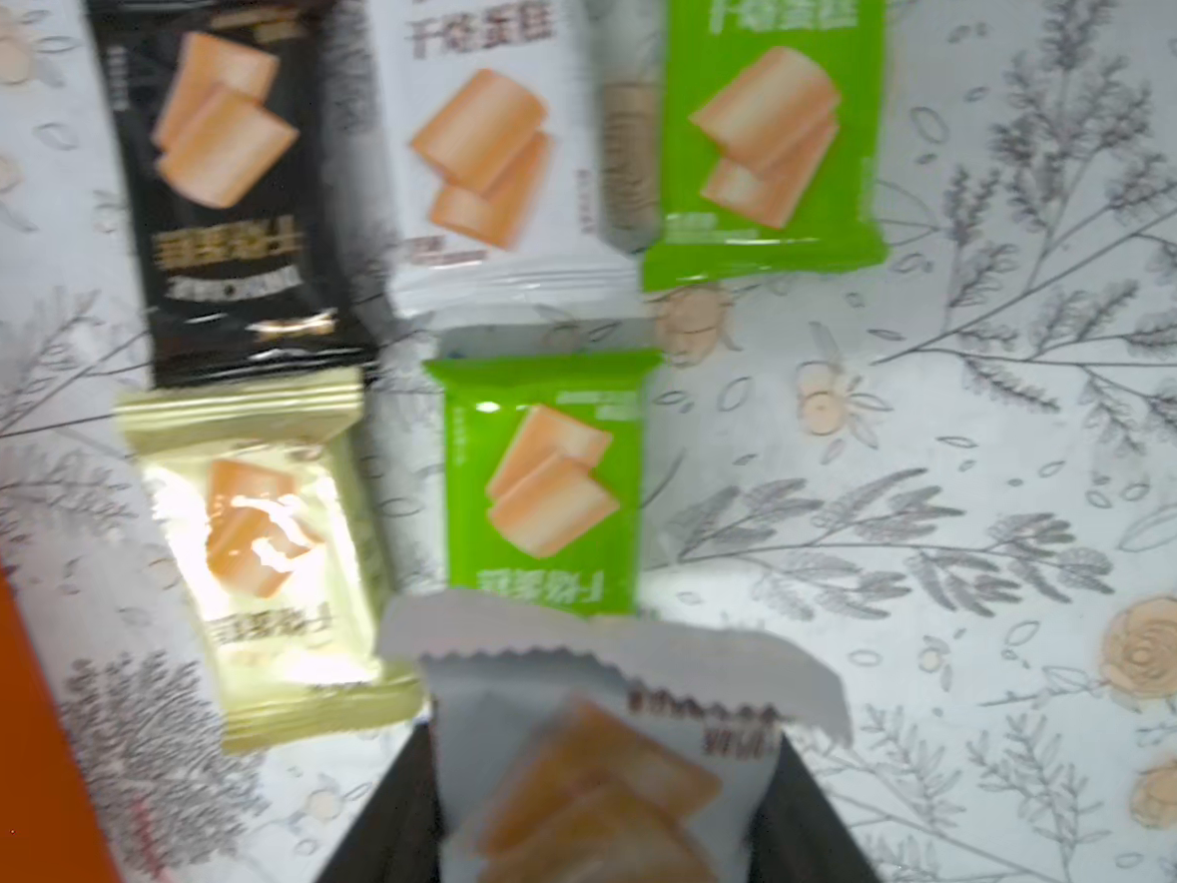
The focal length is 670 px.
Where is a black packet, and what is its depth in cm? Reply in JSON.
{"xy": [248, 296], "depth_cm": 14.2}
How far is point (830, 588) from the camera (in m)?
0.17
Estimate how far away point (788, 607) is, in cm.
16.7
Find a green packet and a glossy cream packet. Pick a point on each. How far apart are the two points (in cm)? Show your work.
Green packet: at (540, 417), depth ≈ 14.6 cm
Glossy cream packet: at (248, 462), depth ≈ 14.5 cm
Difference in the image plane ≈ 6.4 cm
Depth difference = 14.6 − 14.5 = 0.1 cm
Straight-line distance = √(difference in the image plane² + depth difference²) = √(6.4² + 0.1²) = 6.4 cm
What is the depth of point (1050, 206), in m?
0.15
